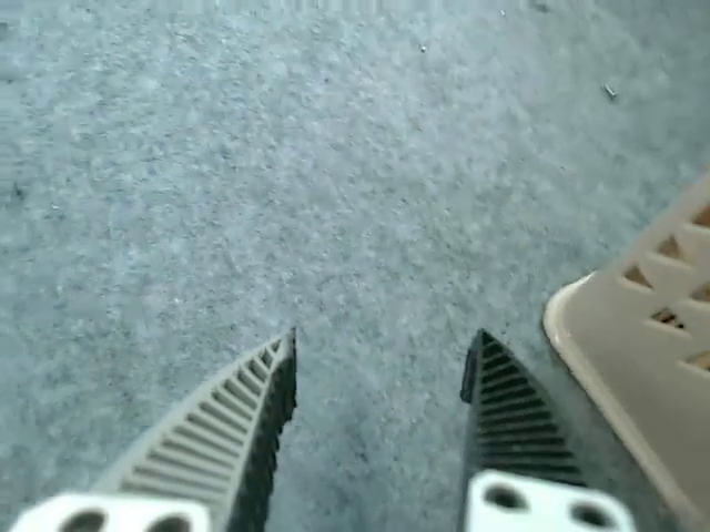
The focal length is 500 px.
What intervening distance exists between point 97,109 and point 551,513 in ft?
0.785

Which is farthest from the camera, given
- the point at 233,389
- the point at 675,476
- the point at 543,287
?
the point at 543,287

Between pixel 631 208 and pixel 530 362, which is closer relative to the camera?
pixel 530 362

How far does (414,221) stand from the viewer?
0.716 feet

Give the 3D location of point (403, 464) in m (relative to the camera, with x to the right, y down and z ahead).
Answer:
(0.017, 0.066, 0.168)

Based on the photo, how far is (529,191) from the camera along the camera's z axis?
9.21 inches

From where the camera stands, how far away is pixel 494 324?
19.8 centimetres

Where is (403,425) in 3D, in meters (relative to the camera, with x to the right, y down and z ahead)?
(0.017, 0.055, 0.174)

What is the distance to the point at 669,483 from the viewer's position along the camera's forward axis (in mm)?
171

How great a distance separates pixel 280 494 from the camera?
0.522 ft

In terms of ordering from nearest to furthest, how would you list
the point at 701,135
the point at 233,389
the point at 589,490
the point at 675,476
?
the point at 589,490 < the point at 233,389 < the point at 675,476 < the point at 701,135

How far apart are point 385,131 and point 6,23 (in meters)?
0.199

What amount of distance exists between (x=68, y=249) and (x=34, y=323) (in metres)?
0.031

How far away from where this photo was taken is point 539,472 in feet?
0.273

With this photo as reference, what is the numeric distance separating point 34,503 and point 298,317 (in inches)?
3.92

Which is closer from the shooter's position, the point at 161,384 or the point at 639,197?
the point at 161,384

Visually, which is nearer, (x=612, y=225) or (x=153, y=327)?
(x=153, y=327)

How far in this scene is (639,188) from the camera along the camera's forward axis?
24.3 cm

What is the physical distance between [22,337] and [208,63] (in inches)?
6.08

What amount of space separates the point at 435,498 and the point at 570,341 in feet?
0.253

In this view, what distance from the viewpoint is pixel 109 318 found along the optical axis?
0.594 feet

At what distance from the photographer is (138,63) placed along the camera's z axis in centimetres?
24.6

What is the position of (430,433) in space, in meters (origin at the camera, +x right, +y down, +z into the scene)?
(0.027, 0.057, 0.174)
